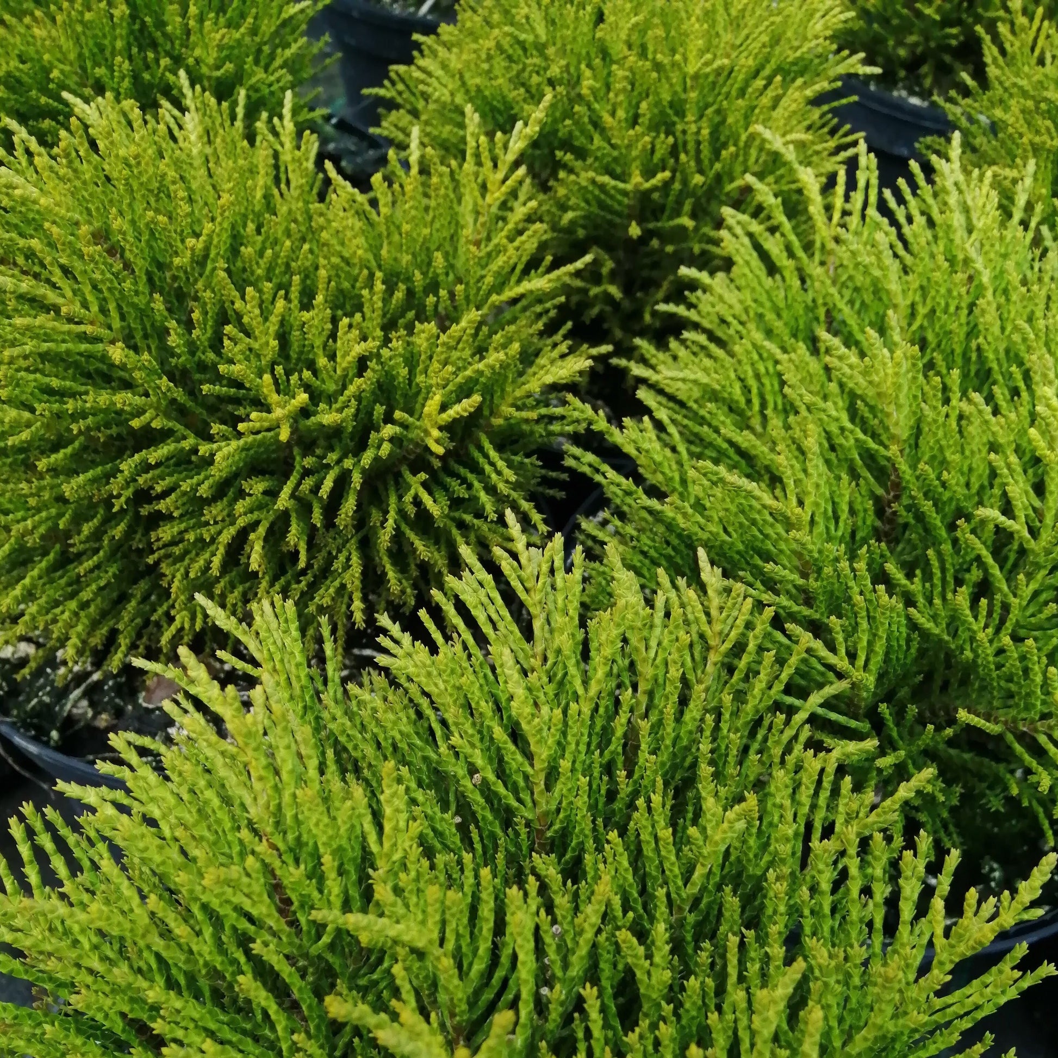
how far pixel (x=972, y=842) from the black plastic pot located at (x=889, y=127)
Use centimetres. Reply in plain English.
A straight line from pixel (x=972, y=842) to the black plastic pot located at (x=889, y=127) would be 67.9 cm long.
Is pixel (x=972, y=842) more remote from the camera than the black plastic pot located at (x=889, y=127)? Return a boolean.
false
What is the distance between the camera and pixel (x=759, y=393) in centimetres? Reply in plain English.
Pixel (x=759, y=393) sits 84.8 cm from the camera.
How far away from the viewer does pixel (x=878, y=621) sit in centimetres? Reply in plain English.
The camera depth at pixel (x=878, y=621) is 76.4 cm.
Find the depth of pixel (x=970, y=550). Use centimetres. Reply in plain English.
The estimated depth of pixel (x=970, y=550) from the camera is 77.9 cm.
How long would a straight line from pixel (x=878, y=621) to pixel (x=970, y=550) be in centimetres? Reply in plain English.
In the real scene, pixel (x=878, y=621) and pixel (x=970, y=550) are separated by 6.8 cm, point to point.
